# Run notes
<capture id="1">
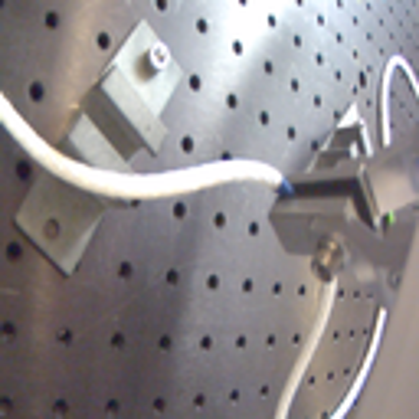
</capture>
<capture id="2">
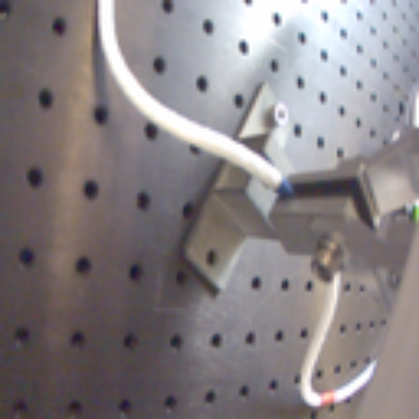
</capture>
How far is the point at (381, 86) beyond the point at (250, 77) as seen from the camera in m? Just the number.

0.093

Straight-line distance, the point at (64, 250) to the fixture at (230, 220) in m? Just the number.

0.085

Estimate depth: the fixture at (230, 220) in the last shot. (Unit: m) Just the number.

0.180

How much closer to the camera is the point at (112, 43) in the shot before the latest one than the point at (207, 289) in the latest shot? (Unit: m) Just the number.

0.032

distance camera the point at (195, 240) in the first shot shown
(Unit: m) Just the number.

0.173

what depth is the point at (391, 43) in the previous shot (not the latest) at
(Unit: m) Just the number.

0.307

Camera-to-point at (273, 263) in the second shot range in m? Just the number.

0.204

